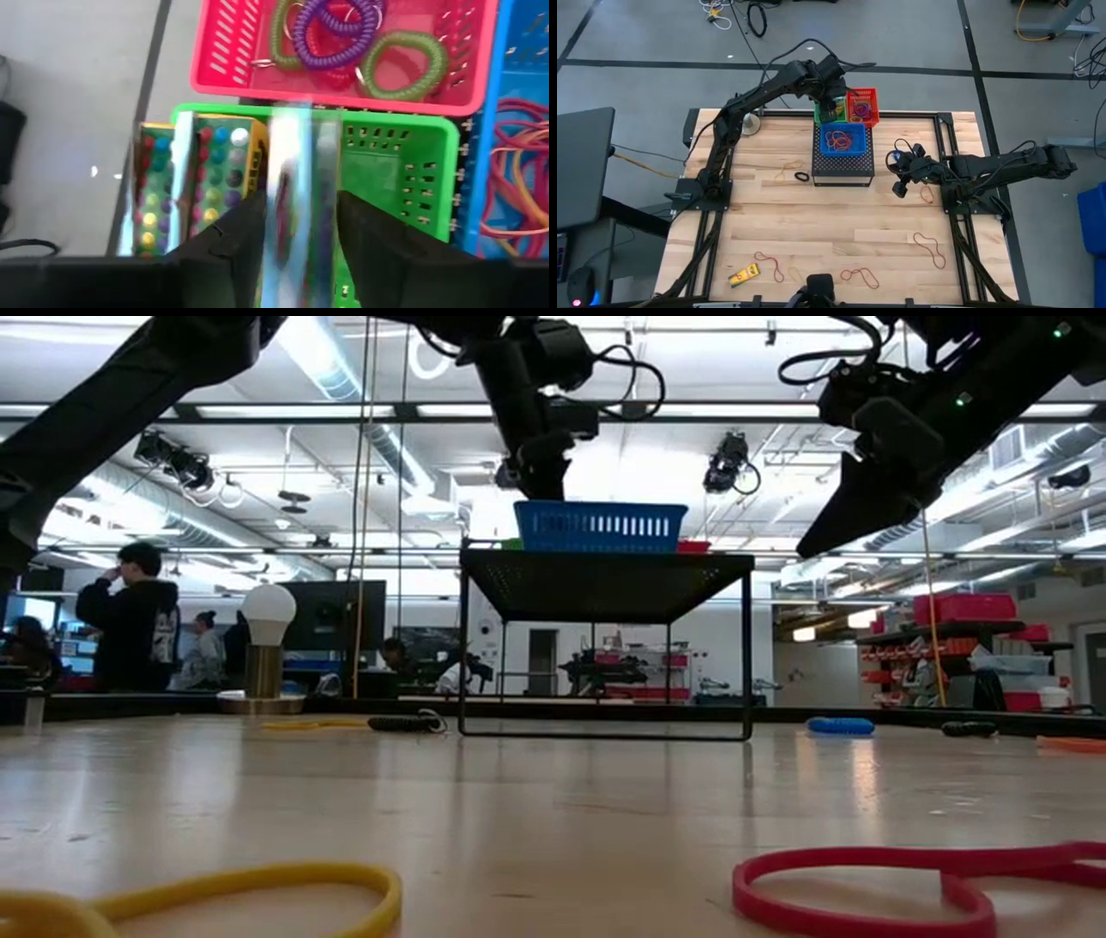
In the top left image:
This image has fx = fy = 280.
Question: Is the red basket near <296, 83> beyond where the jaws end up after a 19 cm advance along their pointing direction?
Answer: No.

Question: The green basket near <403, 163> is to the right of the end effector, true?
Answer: Yes.

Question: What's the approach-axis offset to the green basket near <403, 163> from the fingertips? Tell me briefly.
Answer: 6.4 cm in the pointing direction.

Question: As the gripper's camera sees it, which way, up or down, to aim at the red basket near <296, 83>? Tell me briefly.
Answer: Up, as the camera sees it.

